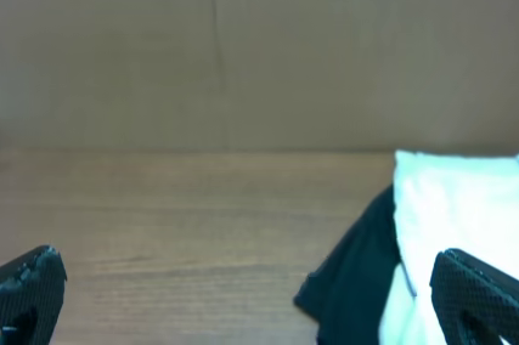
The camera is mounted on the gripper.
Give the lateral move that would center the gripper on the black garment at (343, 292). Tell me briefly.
102 millimeters to the right.
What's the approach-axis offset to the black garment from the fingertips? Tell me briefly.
Around 240 millimeters forward.
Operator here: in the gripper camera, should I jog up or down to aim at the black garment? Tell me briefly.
Down, in the camera frame.
